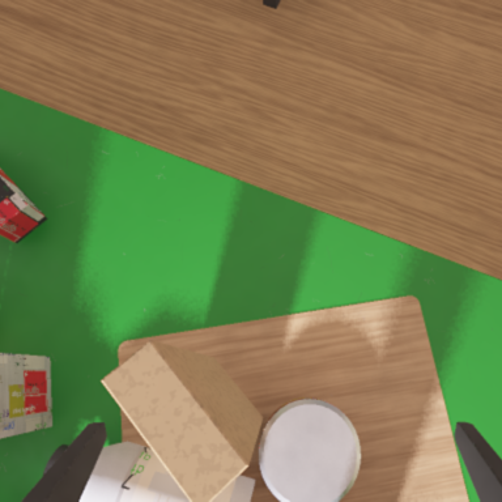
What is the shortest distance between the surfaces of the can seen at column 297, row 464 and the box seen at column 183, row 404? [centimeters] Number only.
0.5

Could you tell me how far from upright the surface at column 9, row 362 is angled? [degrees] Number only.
0

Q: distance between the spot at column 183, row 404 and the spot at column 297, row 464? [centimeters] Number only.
19.4

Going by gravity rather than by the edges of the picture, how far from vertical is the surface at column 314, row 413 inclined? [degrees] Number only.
90

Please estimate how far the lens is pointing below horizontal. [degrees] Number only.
73

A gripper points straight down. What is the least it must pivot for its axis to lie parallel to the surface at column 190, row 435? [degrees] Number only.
90

